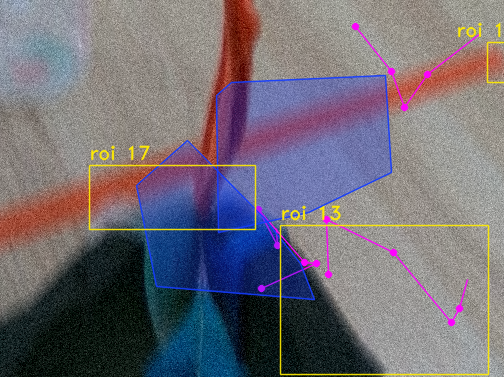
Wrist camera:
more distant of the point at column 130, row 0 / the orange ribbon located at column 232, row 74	the point at column 130, row 0
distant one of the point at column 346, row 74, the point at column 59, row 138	the point at column 346, row 74
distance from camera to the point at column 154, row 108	12.7 inches
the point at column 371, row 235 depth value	11.7 inches
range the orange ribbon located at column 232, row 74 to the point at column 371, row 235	8.3 inches
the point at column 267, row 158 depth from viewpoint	12.4 inches
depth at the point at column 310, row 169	12.4 inches
